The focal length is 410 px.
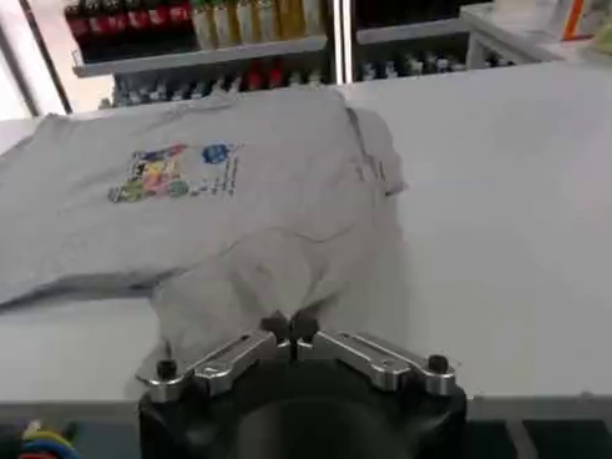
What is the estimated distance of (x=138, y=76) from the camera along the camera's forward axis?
1.63 metres

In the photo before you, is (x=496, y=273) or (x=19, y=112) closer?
(x=496, y=273)

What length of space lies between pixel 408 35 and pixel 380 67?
0.19 meters

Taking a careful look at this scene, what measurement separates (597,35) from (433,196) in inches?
22.87

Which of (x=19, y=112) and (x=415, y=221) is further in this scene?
(x=19, y=112)

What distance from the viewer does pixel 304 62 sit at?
5.132ft

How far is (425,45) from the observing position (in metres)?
1.54

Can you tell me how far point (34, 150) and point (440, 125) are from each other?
1.911ft

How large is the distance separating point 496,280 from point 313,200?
0.18 metres

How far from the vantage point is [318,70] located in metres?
1.55

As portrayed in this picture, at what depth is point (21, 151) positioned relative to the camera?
1.931ft

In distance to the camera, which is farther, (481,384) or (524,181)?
(524,181)

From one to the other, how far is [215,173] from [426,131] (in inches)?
10.62

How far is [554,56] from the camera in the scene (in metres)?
0.76

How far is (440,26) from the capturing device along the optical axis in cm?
130.8

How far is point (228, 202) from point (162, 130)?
0.25m

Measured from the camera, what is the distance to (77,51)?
142.7 cm

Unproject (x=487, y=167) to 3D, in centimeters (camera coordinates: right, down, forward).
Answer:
(19.1, -6.5, 44.8)

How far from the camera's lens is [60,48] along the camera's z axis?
1.95 m

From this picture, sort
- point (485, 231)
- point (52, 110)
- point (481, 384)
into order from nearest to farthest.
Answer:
point (481, 384) < point (485, 231) < point (52, 110)

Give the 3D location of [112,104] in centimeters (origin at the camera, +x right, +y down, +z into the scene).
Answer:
(-75.1, -48.6, 155.8)

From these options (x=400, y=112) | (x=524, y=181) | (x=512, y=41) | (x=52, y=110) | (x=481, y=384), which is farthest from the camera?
(x=52, y=110)

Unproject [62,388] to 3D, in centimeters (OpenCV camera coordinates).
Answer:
(-16.2, 10.6, 26.1)
